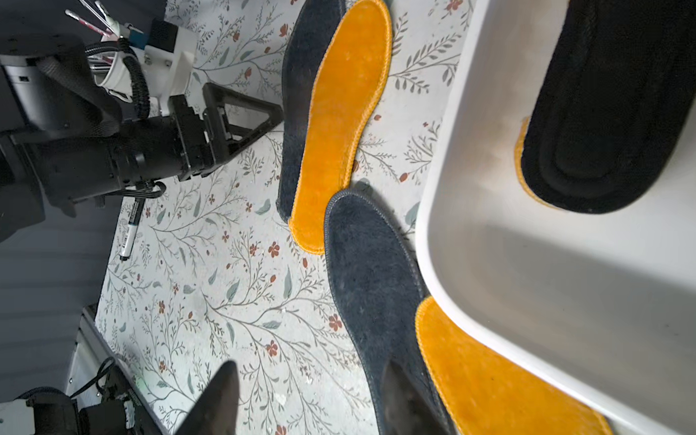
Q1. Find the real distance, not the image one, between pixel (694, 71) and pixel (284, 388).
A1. Around 14.4 inches, point to point.

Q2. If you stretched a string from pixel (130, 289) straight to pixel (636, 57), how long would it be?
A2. It's about 27.0 inches.

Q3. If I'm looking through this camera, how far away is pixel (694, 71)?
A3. Roughly 7.2 inches from the viewpoint.

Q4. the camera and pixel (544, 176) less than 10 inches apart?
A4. Yep.

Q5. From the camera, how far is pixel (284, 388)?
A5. I'd say 13.4 inches.

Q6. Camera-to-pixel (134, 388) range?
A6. Roughly 20.3 inches.

